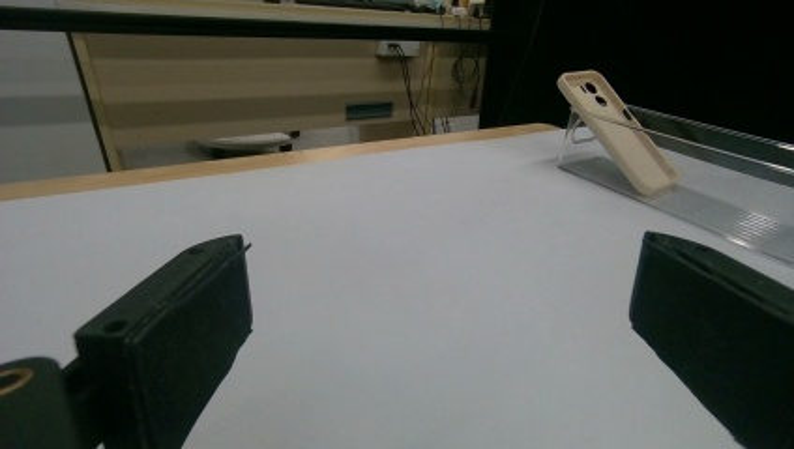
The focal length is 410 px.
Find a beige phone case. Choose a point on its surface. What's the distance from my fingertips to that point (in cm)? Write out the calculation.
Where the fingertips would meet: pixel (432, 251), depth ≈ 11.4 cm
Beige phone case: pixel (588, 92), depth ≈ 49.6 cm
Ahead = object depth − fingertip depth = 49.6 − 11.4 = 38.2 cm
Right of the fingertips ≈ 22.5 cm
Down from the fingertips ≈ -17.0 cm
Distance = √(ahead² + right² + down²) = √(38.2² + 22.5² + (-17.0)²) = 47.5 cm
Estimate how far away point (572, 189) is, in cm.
43.9
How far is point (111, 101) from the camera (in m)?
1.18
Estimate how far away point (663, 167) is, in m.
0.45
